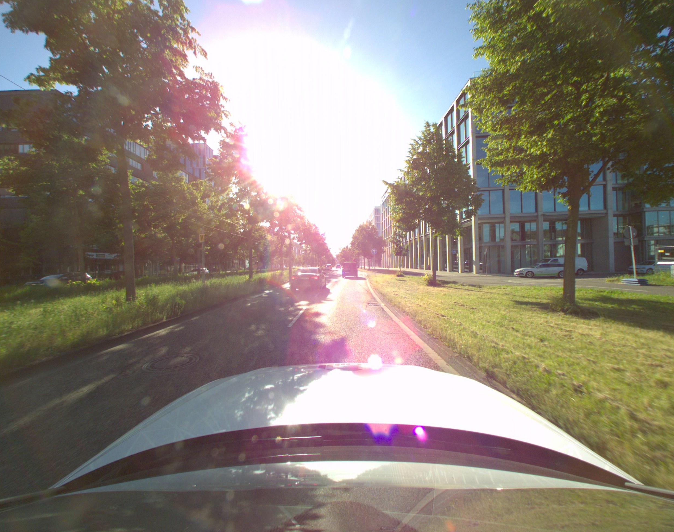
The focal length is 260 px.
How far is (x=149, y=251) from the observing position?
38.6m

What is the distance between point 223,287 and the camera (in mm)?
12065

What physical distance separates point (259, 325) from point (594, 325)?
732 cm

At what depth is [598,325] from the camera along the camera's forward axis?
5430 millimetres

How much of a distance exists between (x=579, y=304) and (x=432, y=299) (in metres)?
4.30

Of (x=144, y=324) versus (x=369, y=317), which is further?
(x=369, y=317)

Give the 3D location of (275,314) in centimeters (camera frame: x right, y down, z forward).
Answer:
(-190, 147, 808)

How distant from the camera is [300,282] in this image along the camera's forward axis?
538 inches

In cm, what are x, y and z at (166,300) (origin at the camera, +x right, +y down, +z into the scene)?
(-500, 100, 771)

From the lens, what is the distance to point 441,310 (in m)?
7.32

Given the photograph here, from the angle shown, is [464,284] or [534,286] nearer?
[534,286]

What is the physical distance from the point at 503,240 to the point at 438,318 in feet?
115

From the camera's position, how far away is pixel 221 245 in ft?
121

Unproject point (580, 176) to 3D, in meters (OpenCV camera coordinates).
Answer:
(6.58, -2.40, 7.11)

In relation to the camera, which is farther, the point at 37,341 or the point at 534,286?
the point at 534,286

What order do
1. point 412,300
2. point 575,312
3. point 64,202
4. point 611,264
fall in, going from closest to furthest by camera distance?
1. point 575,312
2. point 412,300
3. point 64,202
4. point 611,264

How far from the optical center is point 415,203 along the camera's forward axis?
15657 millimetres

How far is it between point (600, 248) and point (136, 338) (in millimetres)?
46618

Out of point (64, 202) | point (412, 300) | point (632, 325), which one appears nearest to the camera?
point (632, 325)

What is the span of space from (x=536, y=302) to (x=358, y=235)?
49.6 m

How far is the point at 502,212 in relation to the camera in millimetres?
33160

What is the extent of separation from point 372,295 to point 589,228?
127ft

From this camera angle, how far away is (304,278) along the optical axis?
13.8 metres
